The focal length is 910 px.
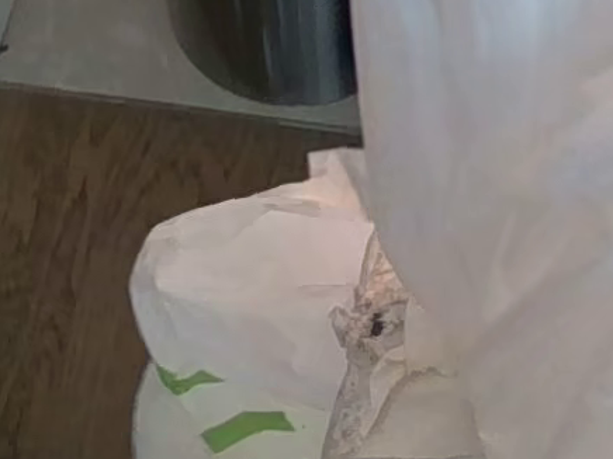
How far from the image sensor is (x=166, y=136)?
782mm

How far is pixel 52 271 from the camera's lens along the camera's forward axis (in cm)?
74.2

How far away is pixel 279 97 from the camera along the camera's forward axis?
77.6 cm

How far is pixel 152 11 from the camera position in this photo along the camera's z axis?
2.729ft

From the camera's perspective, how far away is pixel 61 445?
0.690 metres

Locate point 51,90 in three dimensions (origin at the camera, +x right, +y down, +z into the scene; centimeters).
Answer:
(-21.5, -11.8, 80.6)

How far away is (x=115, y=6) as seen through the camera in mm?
836

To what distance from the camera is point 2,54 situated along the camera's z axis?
82.2 centimetres

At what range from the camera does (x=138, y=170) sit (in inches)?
30.37

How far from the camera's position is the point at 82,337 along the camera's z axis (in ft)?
2.362
